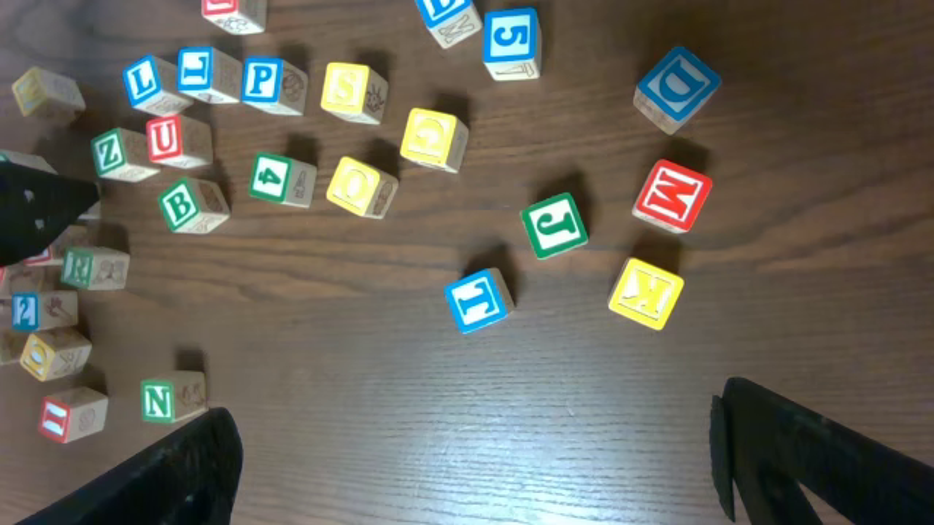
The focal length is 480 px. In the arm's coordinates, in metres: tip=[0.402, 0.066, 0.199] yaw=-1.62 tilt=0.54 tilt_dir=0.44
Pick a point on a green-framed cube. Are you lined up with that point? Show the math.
Green-framed cube: pixel (552, 220)
Spot straight below the gripper: (552, 330)
Gap right in the image ≈ 0.002 m
Gap up in the image ≈ 0.064 m
Image right, in the arm's axes = (cos(yaw), sin(yaw)) = (cos(-1.62), sin(-1.62)) = (-0.049, -0.999)
Image up, in the arm's axes = (-sin(yaw), cos(yaw)) = (0.999, -0.049)
Move = gap right × image right + gap up × image up = 0.002 × (-0.049, -0.999) + 0.064 × (0.999, -0.049) = (0.064, -0.005) m
New position = tip + move = (0.402, 0.066) + (0.064, -0.005) = (0.466, 0.061) m
Length of the move = √(0.064² + (-0.005)²) = 0.064 m
Lined up (within 0.02 m)? 0.064 ≥ 0.02, so no
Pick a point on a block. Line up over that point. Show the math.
Block: pixel (679, 85)
Spot straight below the gripper: (552, 330)
Gap right in the image ≈ 0.069 m
Gap up in the image ≈ 0.134 m
Image right, in the arm's axes = (cos(yaw), sin(yaw)) = (cos(-1.62), sin(-1.62)) = (-0.049, -0.999)
Image up, in the arm's axes = (-sin(yaw), cos(yaw)) = (0.999, -0.049)
Move = gap right × image right + gap up × image up = 0.069 × (-0.049, -0.999) + 0.134 × (0.999, -0.049) = (0.130, -0.075) m
New position = tip + move = (0.402, 0.066) + (0.130, -0.075) = (0.532, -0.009) m
Length of the move = √(0.130² + (-0.075)²) = 0.150 m
Lined up before the move (within 0.02 m)? 0.150 ≥ 0.02, so no
